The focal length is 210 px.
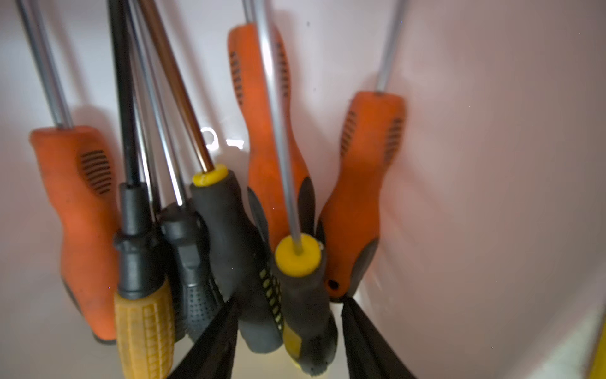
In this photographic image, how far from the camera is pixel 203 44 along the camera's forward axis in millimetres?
82

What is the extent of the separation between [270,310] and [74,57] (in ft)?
0.421

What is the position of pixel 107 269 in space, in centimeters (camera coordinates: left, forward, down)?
(8.3, 9.3, 3.3)

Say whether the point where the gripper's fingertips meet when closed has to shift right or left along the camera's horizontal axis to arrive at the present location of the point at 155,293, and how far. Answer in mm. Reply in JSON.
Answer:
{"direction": "left", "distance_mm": 61}

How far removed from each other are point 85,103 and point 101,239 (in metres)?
0.055

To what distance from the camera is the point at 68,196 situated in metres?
0.083

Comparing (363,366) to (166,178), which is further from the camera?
(166,178)

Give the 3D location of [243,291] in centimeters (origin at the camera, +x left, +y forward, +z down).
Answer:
(2.2, 9.2, 4.1)

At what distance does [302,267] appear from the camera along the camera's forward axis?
7.3cm

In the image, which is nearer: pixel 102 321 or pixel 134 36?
pixel 134 36

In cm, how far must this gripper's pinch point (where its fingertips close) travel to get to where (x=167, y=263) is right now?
6.2

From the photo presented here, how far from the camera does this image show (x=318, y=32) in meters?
0.073

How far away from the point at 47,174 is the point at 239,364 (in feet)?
0.405

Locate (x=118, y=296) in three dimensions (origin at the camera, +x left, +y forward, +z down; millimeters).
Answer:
(75, 90, 42)

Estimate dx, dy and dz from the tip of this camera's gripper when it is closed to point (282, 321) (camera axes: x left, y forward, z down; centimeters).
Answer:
(0.7, 0.7, 0.9)

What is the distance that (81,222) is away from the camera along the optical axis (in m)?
0.087

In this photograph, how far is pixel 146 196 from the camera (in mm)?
87

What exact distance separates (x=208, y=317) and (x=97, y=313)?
4.8 centimetres

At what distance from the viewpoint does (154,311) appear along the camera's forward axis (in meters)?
0.092

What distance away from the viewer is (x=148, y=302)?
0.295 ft

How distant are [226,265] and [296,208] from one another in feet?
0.126

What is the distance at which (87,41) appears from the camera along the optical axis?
0.272 ft

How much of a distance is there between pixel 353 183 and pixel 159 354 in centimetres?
11.3
